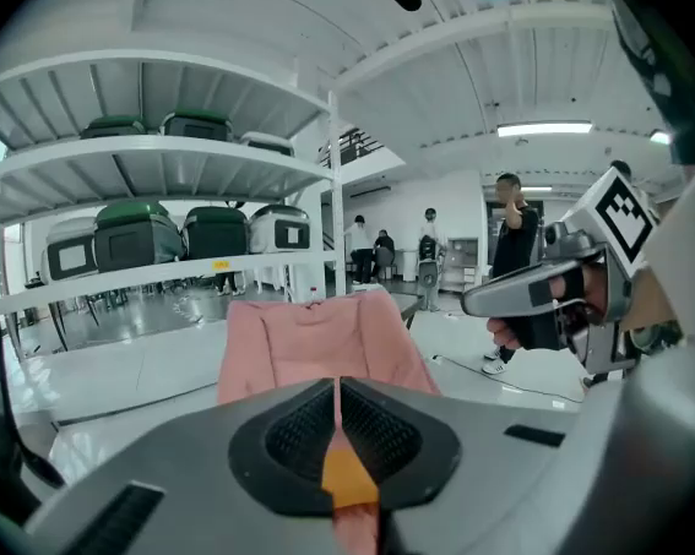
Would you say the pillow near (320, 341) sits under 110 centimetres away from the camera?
Yes
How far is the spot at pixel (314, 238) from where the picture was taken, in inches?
~46.2 inches
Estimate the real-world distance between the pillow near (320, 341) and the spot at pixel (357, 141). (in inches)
~184.6 inches
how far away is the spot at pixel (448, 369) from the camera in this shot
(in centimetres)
~130.8 centimetres
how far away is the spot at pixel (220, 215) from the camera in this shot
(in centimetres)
~68.9 centimetres
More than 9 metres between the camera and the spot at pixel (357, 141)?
No
